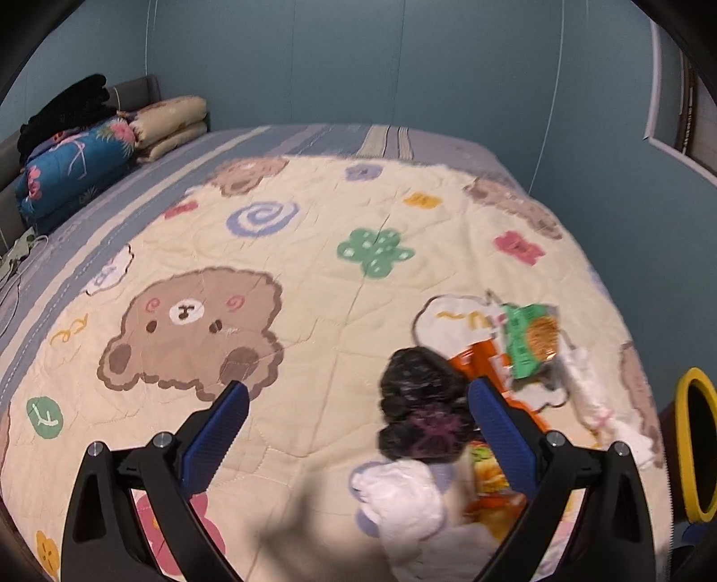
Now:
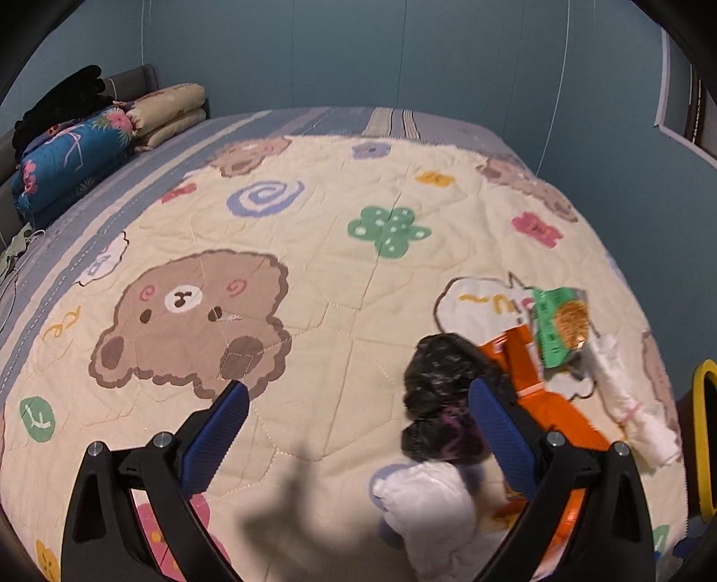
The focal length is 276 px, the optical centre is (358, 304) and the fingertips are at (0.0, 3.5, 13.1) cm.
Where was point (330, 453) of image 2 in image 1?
[315, 450]
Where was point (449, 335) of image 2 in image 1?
[420, 348]
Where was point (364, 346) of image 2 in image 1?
[347, 358]
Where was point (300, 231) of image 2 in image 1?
[294, 252]
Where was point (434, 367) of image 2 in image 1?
[404, 376]
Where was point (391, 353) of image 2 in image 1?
[371, 364]
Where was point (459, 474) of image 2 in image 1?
[429, 471]
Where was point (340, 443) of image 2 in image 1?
[324, 442]
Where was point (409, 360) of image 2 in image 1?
[384, 370]
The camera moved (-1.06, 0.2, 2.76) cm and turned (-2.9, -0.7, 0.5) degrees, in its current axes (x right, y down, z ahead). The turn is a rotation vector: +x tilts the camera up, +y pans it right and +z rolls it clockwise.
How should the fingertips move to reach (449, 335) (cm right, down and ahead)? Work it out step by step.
In image 1: (420, 348)
Lens distortion: small
With the camera's turn undone = (420, 348) rotated by (2.9, 0.7, -0.5) degrees = (423, 333)
Shift in x = 423 − 449 = -26 px
Pixels from centre = 423 − 358 = 65 px
Depth = (focal length × move right − pixels from centre × move ahead) / shift = (276 × (-1.06) − 65 × 2.76) / (-26) = (-292.56 − 179.4) / (-26) = -471.96 / (-26) = 18.2 cm
Right of the camera ≈ 6.2 cm
Down from the camera ≈ 2.1 cm
From the fingertips = (right, down, depth) − fingertips = (6.2, 2.1, 18.2) − (0.0, 3.5, 13.1) = (6.2, -1.4, 5.1) cm
If I closed now, would that point be between the fingertips? no
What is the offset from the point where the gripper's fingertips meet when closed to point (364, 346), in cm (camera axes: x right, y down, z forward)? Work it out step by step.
In image 1: (347, 358)
Lens distortion: small
With the camera's turn undone = (347, 358) rotated by (2.9, 0.7, -0.5) degrees = (351, 344)
Shift in x = 351 − 364 = -13 px
Pixels from centre = 351 − 358 = -7 px
Depth = (focal length × move right − pixels from centre × move ahead) / shift = (276 × (-1.06) − (-7) × 2.76) / (-13) = (-292.56 − (-19.32)) / (-13) = -273.24 / (-13) = 21.0 cm
Right of the camera = (x − centre x) × depth / focal length = (364 − 358) × 21.0 / 276 = 0.5 cm
Down from the camera = (y − centre y) × depth / focal length = (346 − 304) × 21.0 / 276 = 3.2 cm
From the fingertips = (right, down, depth) − fingertips = (0.5, 3.2, 21.0) − (0.0, 3.5, 13.1) = (0.5, -0.3, 7.9) cm
If I closed now, would that point be between the fingertips? no
